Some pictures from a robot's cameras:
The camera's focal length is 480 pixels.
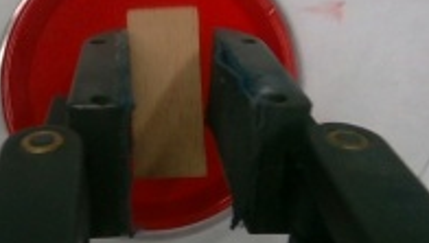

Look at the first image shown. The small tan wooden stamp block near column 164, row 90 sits 9.4 centimetres from the camera.
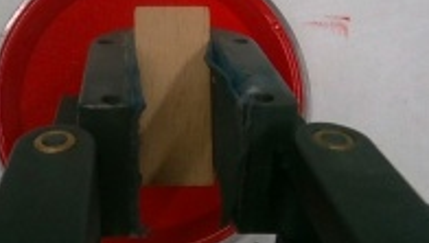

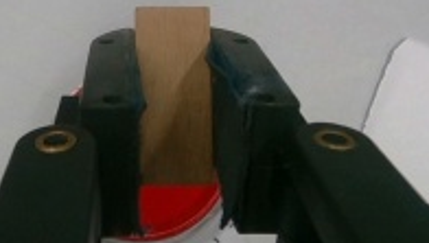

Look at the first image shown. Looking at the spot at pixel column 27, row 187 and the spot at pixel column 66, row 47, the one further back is the spot at pixel column 66, row 47.
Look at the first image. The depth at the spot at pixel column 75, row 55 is 12.1 centimetres.
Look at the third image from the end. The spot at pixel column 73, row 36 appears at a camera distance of 12.1 centimetres.
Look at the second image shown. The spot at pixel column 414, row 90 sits 13.7 centimetres from the camera.
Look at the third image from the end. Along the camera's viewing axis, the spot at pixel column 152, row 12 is 9.1 centimetres out.
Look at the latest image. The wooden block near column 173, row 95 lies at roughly 9.9 centimetres from the camera.
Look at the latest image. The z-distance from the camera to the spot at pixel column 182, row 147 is 10.1 centimetres.
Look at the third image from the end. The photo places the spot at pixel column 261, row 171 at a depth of 8.3 centimetres.
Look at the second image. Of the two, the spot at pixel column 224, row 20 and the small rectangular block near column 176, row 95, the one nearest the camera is the small rectangular block near column 176, row 95.
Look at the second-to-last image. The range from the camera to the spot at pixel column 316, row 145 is 7.8 centimetres.
